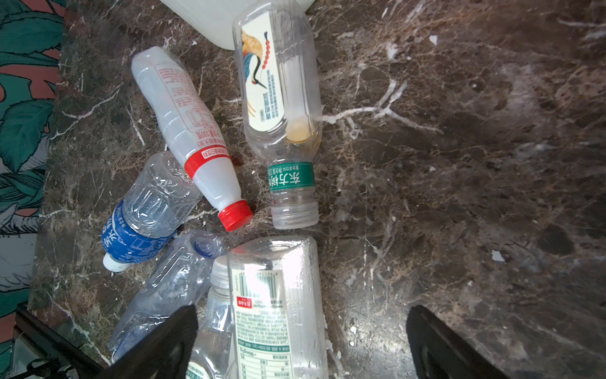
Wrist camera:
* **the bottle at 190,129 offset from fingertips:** Left: 10.9 cm; up: 4.8 cm; forward: 14.9 cm
